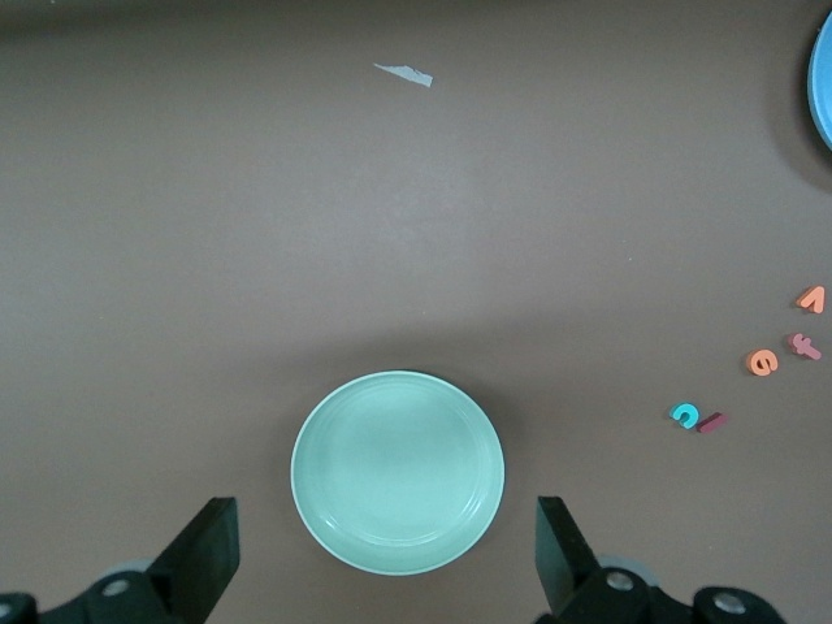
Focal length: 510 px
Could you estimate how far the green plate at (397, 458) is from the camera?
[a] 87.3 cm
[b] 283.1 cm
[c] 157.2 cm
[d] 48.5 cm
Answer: [d] 48.5 cm
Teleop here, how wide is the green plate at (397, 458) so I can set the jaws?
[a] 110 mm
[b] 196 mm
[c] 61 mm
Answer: [b] 196 mm
